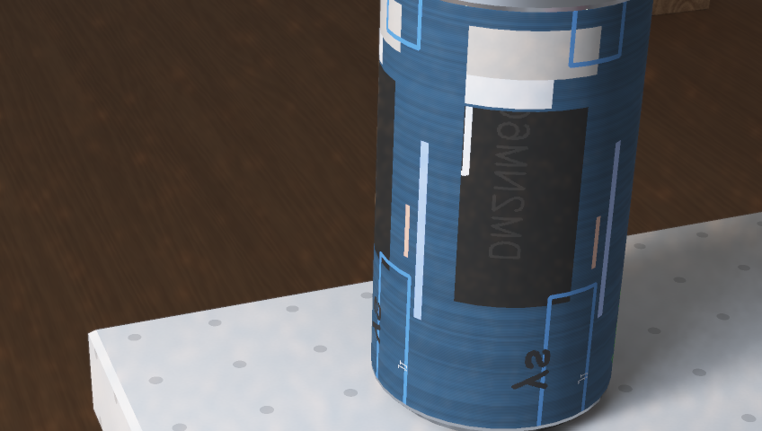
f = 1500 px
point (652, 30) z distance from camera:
2.97 metres.
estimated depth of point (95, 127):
2.47 metres.
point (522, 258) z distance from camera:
0.36 metres.
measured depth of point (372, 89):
2.65 metres.
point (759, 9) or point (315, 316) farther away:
Point (759, 9).
